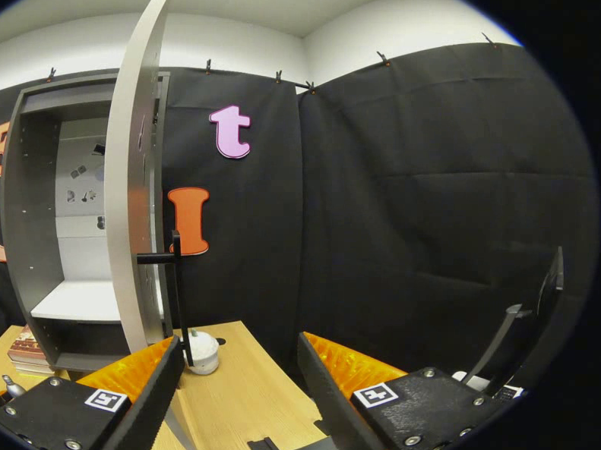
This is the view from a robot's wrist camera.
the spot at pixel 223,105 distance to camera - 925 mm.
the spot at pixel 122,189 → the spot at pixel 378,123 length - 959 mm.
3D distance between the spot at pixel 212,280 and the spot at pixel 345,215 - 641 mm.
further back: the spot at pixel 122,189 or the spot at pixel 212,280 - The spot at pixel 212,280.
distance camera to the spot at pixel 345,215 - 1020 mm.
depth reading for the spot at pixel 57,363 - 286 mm.
